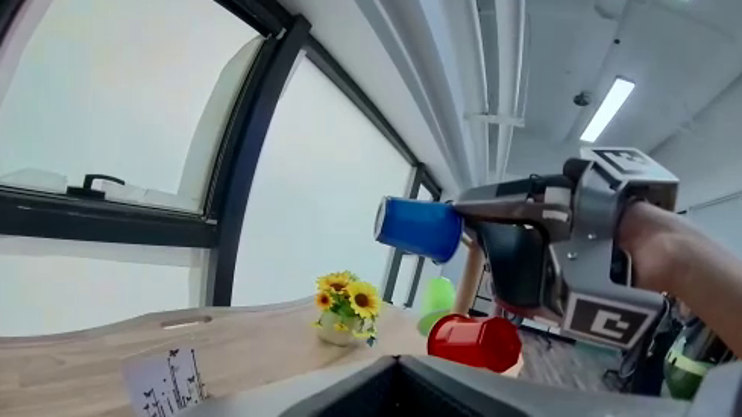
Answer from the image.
I need the length of the blue cup at pixel 425,229. No need to be exact.
=> It measures roughly 3 inches.
How wide must the gripper open to fit around the blue cup at pixel 425,229? No need to be exact.
=> Probably around 2 inches.
Which of the blue cup at pixel 425,229 or the red cup at pixel 486,343 is the shorter distance from the camera?
=> Pretty sure it's the red cup.
